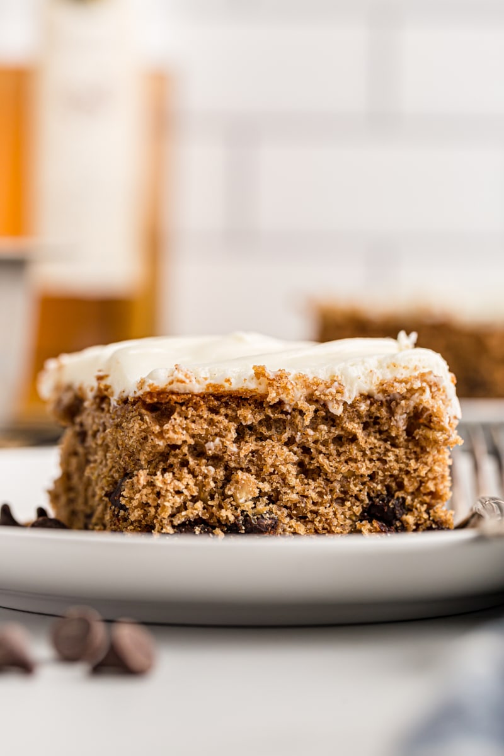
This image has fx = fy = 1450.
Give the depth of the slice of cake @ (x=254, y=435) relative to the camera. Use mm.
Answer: 281 mm or so.
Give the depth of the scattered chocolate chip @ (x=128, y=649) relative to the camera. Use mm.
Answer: 218 mm or so.
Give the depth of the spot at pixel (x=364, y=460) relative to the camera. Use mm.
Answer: 285 mm or so.
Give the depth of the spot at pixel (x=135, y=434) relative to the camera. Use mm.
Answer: 275 mm or so.
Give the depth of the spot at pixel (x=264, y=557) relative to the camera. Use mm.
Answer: 228 mm or so.
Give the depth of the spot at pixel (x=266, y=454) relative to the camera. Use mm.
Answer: 280 mm or so.
